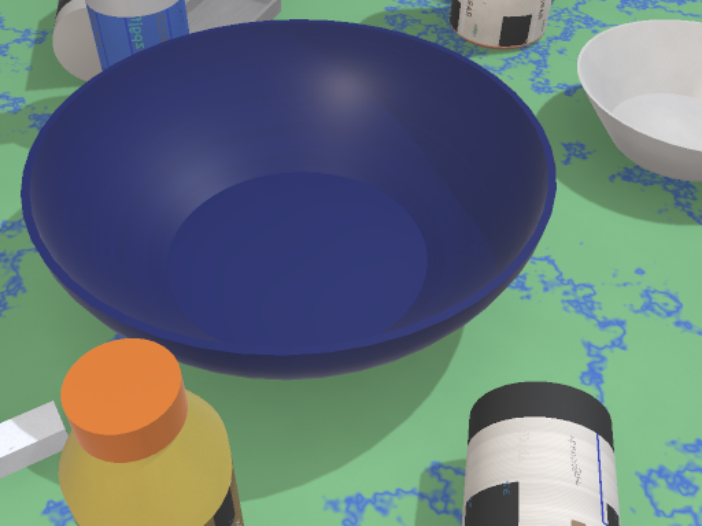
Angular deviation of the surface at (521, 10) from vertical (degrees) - 0 degrees
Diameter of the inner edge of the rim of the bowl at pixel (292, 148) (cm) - 22 centimeters
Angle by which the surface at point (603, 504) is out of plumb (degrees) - 49 degrees
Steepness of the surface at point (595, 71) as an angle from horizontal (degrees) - 55 degrees
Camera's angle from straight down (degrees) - 45 degrees
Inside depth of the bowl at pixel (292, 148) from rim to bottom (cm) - 6 centimeters
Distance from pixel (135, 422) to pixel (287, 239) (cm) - 21 centimeters
